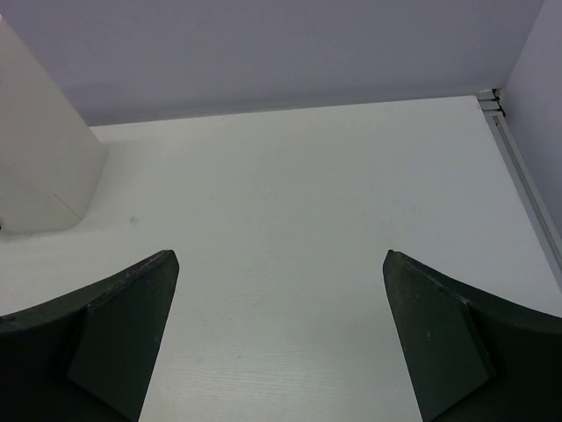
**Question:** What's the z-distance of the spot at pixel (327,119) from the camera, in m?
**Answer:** 0.661 m.

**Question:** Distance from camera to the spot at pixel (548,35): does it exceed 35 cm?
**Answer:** Yep.

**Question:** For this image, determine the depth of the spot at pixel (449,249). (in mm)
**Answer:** 474 mm.

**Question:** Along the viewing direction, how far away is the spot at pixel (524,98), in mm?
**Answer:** 589 mm.

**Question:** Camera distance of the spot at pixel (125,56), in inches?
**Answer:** 25.7 in.

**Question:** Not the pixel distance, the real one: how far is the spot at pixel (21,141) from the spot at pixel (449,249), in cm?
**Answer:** 62.4 cm.

